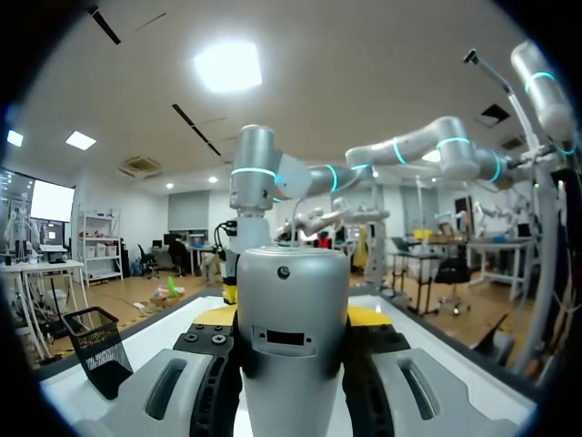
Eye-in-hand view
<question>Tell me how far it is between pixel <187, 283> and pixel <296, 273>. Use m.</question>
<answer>4.33 meters</answer>
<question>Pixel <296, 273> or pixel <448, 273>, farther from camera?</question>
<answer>pixel <448, 273></answer>
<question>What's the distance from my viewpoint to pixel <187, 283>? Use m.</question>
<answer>3.52 meters</answer>
